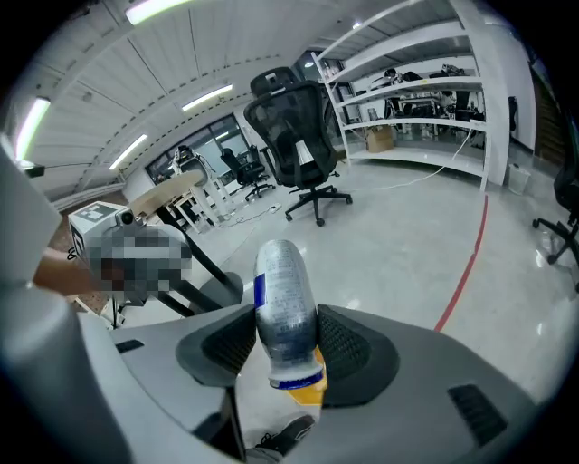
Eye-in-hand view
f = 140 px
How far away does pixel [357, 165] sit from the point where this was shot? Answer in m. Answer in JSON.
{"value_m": 2.08}
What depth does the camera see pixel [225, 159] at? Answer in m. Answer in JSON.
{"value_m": 2.38}
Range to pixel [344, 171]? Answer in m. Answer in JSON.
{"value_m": 2.04}
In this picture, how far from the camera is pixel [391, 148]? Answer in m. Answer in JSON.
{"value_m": 1.64}
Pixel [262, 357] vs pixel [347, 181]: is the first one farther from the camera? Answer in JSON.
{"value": false}
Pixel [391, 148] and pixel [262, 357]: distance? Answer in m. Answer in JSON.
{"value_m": 2.90}
